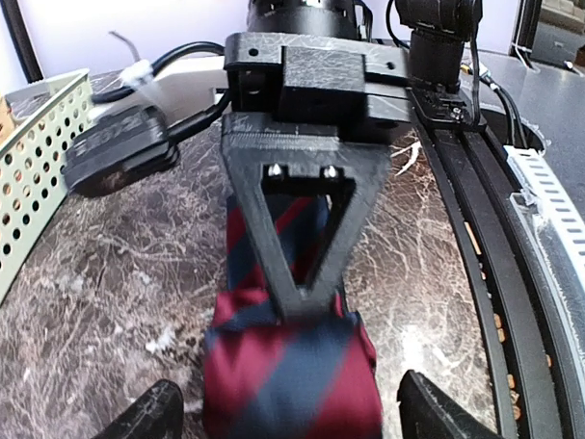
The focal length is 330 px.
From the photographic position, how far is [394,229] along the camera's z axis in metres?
0.205

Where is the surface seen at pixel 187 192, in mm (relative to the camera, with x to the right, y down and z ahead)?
(-79, -21, 240)

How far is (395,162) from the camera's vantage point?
253mm

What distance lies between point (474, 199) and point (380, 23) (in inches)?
16.90

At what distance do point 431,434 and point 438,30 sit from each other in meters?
0.340

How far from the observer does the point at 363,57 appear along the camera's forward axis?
0.098m

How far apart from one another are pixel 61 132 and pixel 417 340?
0.302 metres

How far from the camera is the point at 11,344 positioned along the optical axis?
14.8 centimetres

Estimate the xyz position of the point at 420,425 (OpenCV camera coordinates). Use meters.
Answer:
(0.036, 0.057, 0.075)

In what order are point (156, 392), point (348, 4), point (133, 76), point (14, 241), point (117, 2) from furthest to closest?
point (117, 2) → point (14, 241) → point (348, 4) → point (133, 76) → point (156, 392)

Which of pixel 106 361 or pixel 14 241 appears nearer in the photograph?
pixel 106 361

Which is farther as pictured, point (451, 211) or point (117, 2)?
point (117, 2)

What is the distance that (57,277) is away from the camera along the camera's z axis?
0.611 feet

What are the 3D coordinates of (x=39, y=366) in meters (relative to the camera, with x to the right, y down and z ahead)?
(-0.148, 0.086, 0.141)

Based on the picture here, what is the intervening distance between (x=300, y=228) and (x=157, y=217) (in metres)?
0.122

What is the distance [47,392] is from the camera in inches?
5.14

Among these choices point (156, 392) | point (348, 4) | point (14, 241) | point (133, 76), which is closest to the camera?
point (156, 392)

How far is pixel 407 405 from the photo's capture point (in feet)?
0.281

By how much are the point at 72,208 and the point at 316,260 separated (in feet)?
0.725

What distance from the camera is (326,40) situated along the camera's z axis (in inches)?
3.80

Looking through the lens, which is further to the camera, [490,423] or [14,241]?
[14,241]

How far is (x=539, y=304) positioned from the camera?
0.157 m

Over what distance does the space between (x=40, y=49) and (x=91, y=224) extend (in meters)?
0.635
